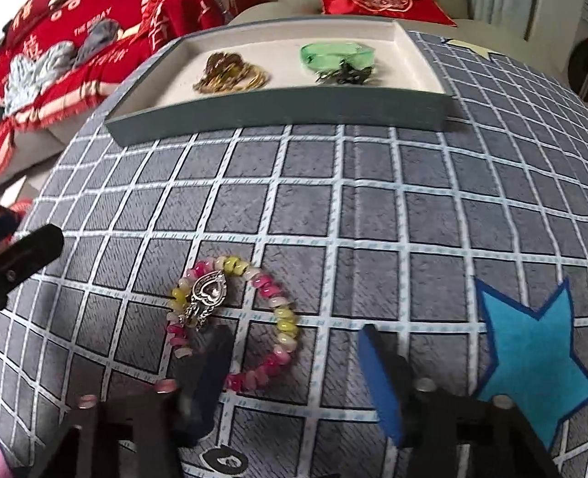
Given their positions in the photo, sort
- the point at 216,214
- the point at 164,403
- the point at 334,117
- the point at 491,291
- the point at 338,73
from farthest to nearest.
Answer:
the point at 338,73
the point at 334,117
the point at 216,214
the point at 491,291
the point at 164,403

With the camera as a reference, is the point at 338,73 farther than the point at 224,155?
Yes

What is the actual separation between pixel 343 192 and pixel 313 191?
18mm

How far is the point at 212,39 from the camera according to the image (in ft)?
0.998

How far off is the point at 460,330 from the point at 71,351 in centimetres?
23.3

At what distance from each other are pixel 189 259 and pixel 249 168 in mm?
73

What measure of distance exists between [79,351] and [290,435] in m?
0.141

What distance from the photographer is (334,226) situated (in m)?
0.153

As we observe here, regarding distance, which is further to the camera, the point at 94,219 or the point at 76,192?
the point at 76,192

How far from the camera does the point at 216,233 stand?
0.160m

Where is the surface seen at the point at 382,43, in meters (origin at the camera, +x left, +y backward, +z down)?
(-0.111, -0.283, -0.253)

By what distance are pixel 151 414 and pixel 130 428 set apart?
0.010 metres

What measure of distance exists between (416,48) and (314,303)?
0.873 ft

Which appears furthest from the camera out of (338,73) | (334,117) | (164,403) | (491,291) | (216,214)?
(338,73)

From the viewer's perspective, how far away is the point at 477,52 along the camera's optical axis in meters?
0.288

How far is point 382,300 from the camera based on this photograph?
0.427ft

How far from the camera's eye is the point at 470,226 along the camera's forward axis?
0.145m

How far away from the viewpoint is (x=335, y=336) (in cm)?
12.4

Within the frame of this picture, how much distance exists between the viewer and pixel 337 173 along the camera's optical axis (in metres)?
0.173

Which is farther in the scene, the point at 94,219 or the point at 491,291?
the point at 94,219

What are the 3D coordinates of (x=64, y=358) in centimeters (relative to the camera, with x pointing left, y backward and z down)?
(15.5, -12.9, 7.6)

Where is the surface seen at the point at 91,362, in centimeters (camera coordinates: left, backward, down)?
(12.4, -12.6, 7.3)

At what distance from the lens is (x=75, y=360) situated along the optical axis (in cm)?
12.8
